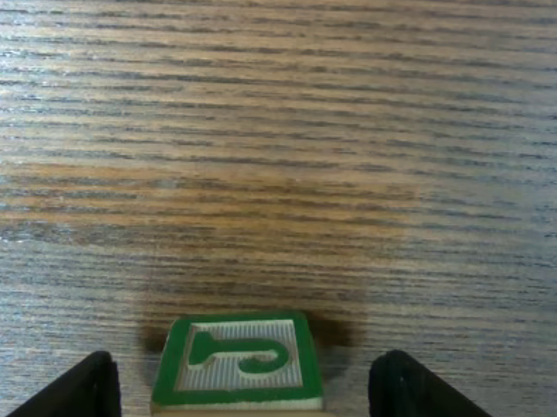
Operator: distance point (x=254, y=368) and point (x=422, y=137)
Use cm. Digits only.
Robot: 5.6
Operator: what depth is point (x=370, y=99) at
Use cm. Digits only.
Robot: 9.1
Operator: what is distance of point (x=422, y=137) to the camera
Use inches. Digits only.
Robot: 3.7
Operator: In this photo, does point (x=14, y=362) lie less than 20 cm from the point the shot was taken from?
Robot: Yes.
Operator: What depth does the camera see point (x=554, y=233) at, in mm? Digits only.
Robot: 101
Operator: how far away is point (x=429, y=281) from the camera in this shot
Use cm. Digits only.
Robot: 10.3
